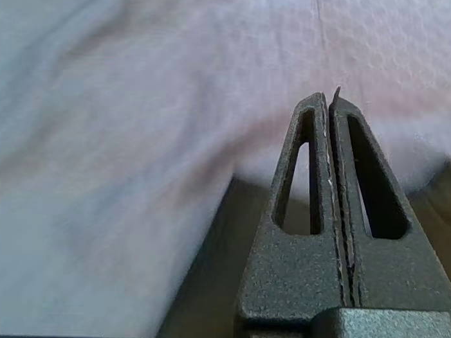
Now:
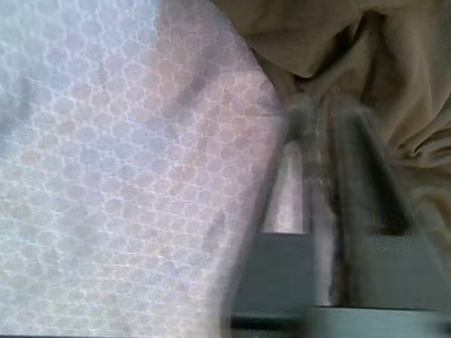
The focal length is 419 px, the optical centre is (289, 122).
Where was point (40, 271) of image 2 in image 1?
out of view
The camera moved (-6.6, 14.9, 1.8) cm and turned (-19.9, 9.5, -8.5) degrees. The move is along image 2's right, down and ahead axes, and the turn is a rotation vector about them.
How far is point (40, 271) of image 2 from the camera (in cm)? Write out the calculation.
Match in image 1: out of view, so can't triangulate
Depth by eye ≈ 18.2 cm
